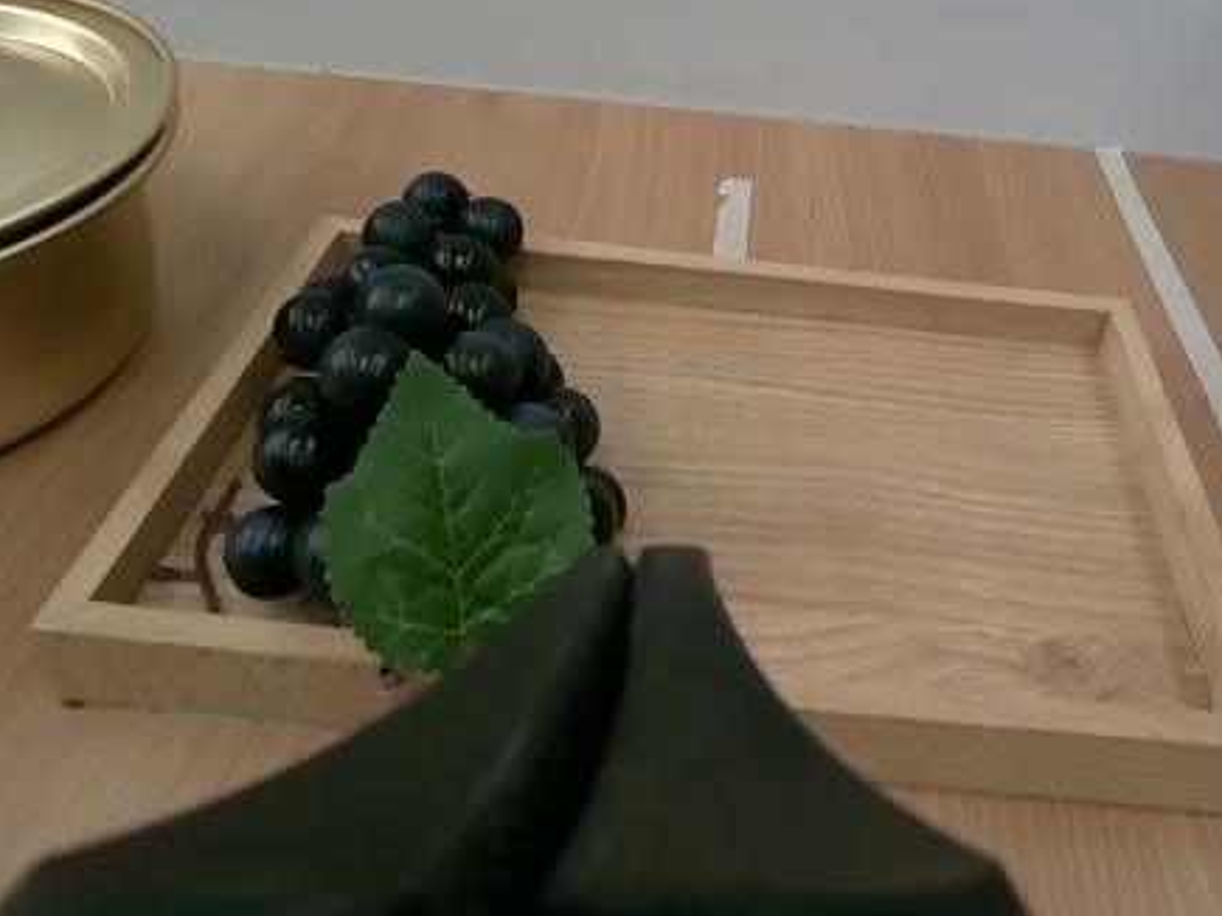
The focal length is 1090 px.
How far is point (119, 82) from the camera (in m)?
0.31
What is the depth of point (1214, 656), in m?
0.25
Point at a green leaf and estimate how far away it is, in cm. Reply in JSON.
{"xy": [445, 507], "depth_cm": 21.9}
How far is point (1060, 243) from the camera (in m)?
0.42
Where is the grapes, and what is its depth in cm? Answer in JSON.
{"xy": [397, 355], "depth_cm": 23.5}
